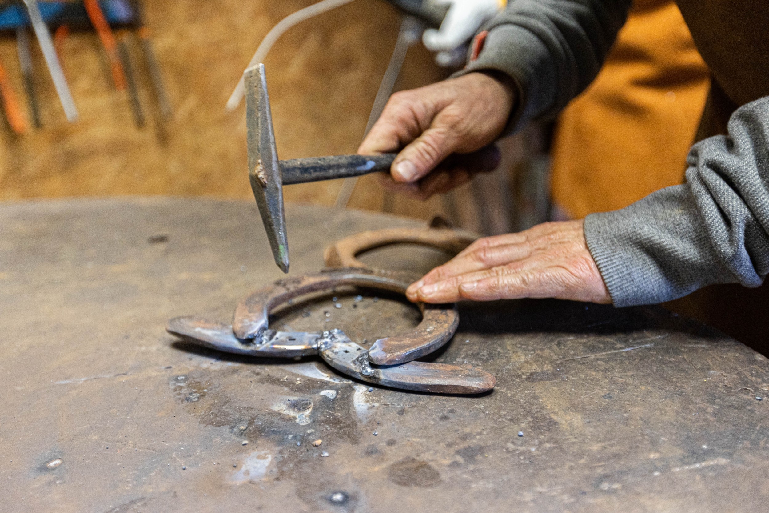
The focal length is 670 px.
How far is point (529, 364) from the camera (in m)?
0.474
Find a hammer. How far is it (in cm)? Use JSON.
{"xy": [306, 168], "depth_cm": 50.3}
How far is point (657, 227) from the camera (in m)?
0.486
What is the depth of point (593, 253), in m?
0.497
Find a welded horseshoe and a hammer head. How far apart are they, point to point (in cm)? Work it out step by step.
Welded horseshoe: pixel (337, 356), depth ≈ 47.3 cm
Hammer head: pixel (265, 164), depth ≈ 46.2 cm
Offset across the image ≈ 14.2 cm
Depth offset = 47.3 - 46.2 = 1.1 cm
Distance = √(offset across the image² + depth offset²) = √(14.2² + 1.1²) = 14.2 cm
